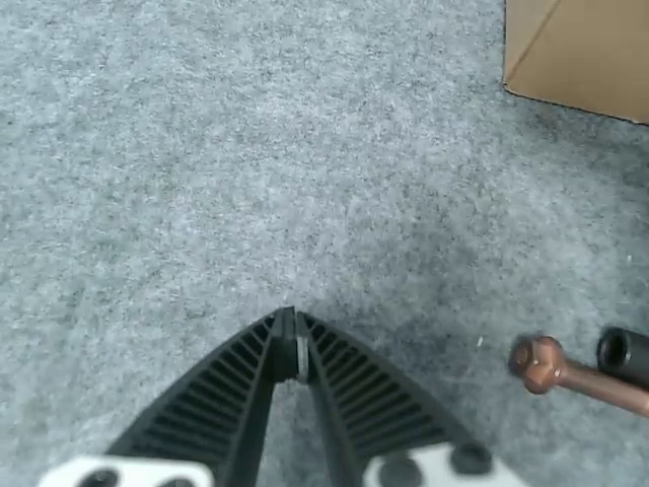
The distance between the lens and the worktop @ column 203, row 153 is 8 inches.
The range from the camera to pixel column 395, row 83 is 9 inches.
Of pixel column 56, row 31 and pixel column 142, row 213, the lower depth value goes to pixel column 142, row 213.
